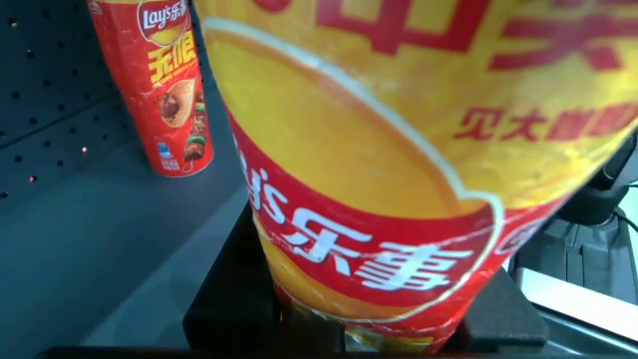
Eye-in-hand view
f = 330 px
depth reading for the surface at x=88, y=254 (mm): 261
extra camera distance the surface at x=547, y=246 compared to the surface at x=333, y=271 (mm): 374
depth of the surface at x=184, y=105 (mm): 293
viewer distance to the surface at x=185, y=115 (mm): 297
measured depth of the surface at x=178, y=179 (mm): 333
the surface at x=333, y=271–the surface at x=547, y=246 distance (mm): 487
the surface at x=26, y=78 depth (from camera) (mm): 265
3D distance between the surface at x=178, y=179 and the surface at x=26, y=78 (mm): 144
